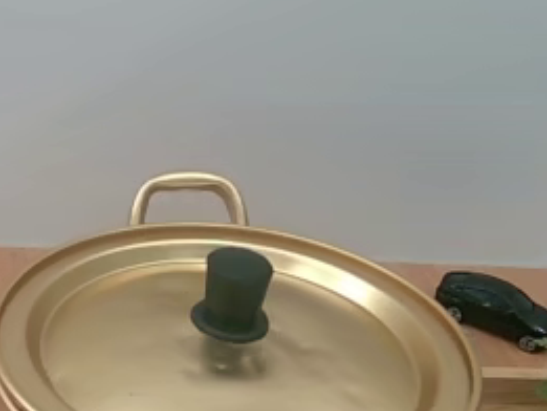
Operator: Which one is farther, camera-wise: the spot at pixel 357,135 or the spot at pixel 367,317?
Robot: the spot at pixel 357,135
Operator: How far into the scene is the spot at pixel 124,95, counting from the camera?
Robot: 45.6 cm
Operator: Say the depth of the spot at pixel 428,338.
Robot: 30.7 cm
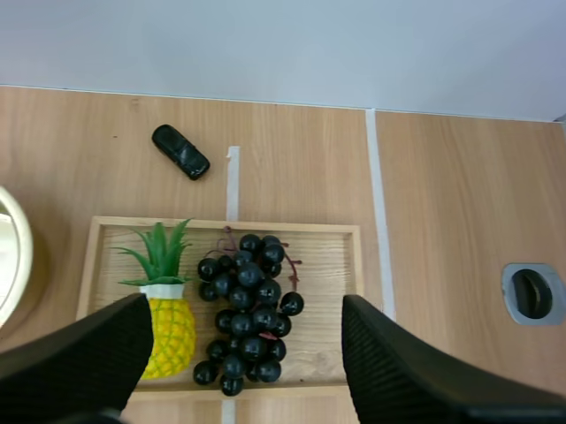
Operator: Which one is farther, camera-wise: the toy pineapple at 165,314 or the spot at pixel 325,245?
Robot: the spot at pixel 325,245
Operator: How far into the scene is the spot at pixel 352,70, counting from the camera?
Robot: 35.3 cm
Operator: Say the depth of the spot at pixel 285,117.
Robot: 40.3 cm
